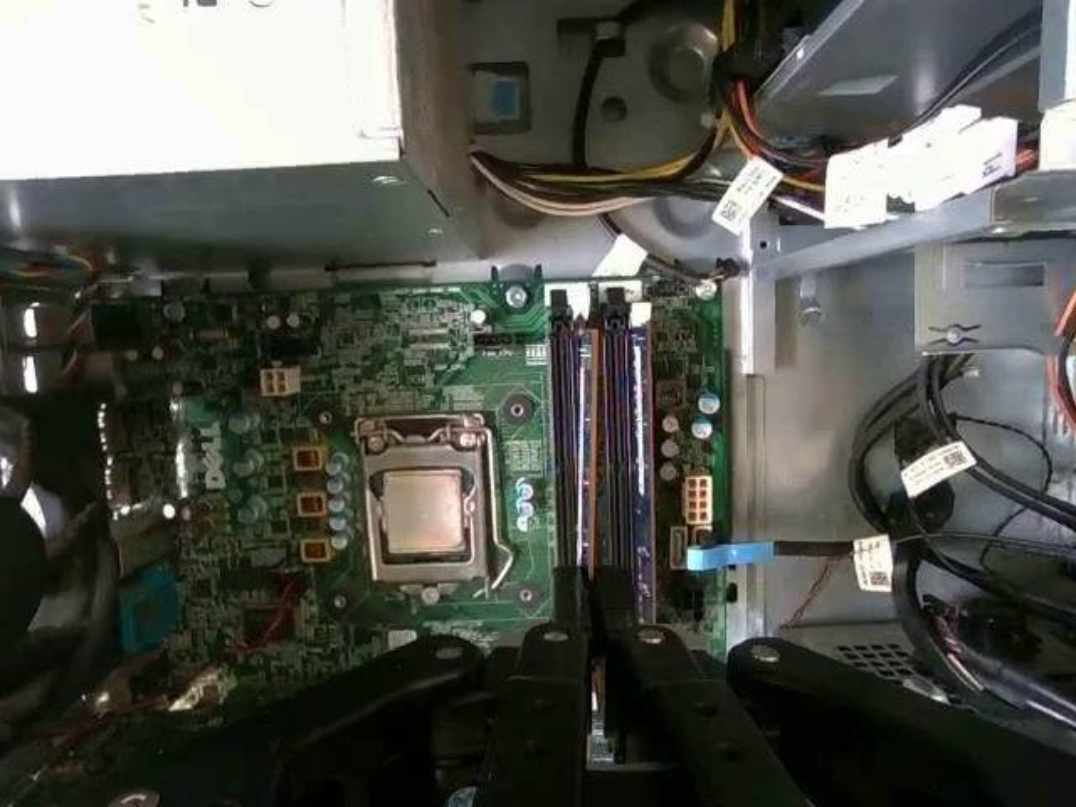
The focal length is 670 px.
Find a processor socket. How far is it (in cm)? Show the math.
Pixel: (427, 491)
Endpoints: (422, 416), (435, 583)
Apparent size = √((435 − 422)² + (583 − 416)²) = 168 px
Actual size ≈ 6.7 cm
Distance from the camera = focal length × actual size ÷ apparent size = 670 × 6.7 ÷ 168 = 26.7 cm
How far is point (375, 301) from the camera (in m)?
0.25
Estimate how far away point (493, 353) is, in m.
0.26
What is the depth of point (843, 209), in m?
0.15
